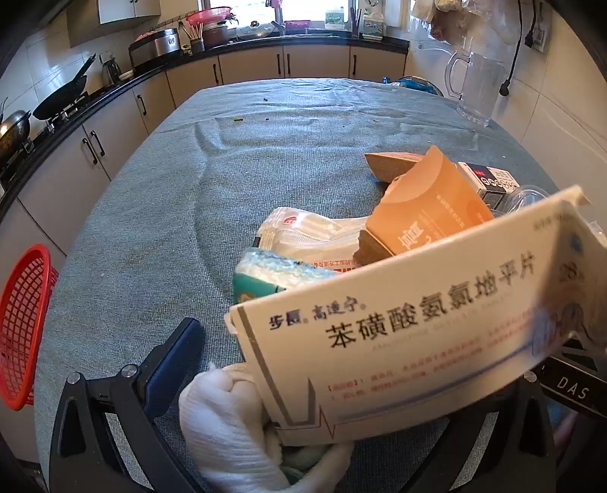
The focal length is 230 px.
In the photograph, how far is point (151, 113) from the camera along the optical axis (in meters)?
0.90

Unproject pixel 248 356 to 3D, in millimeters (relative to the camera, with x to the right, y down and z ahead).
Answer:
(-13, 26, 53)

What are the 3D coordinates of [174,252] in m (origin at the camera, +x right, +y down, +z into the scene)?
(-0.084, 0.000, 0.138)

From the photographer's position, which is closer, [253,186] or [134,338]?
[134,338]

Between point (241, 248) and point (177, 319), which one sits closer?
point (177, 319)

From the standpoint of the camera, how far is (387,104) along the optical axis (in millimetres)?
299

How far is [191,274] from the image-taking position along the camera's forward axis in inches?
5.06

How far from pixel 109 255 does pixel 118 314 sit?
58 mm

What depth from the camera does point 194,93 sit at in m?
1.06

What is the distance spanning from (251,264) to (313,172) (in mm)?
133

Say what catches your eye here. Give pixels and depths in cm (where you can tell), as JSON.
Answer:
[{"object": "red basket", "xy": [23, 326]}, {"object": "white medicine box", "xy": [410, 322], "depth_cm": 4.4}]

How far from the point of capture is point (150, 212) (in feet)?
0.53

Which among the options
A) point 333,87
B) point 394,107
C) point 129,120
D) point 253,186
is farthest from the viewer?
point 129,120

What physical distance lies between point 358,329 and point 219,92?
486mm

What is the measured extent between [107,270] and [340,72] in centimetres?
140.6

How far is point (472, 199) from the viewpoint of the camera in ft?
0.23

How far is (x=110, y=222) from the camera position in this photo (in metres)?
0.16

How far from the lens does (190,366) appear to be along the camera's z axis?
0.288 feet
